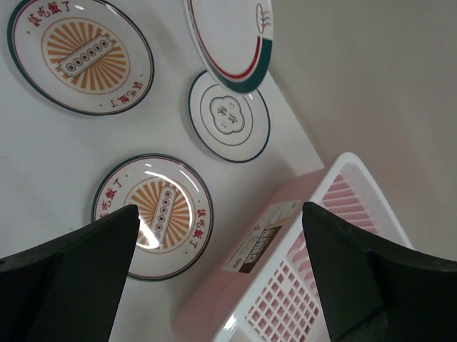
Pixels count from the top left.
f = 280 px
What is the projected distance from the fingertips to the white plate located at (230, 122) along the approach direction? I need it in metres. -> about 0.322 metres
